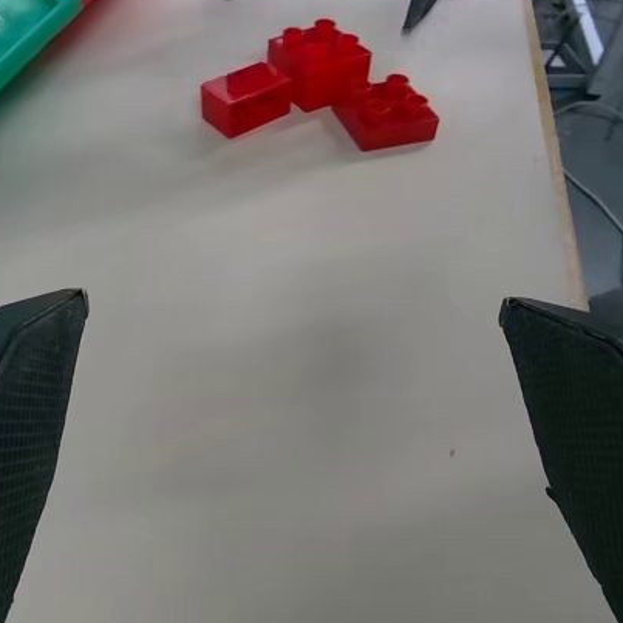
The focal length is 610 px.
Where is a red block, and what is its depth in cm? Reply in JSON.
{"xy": [322, 57], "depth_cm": 23.0}
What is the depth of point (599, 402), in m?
0.07
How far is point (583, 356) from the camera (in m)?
0.08
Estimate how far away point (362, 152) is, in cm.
23.0
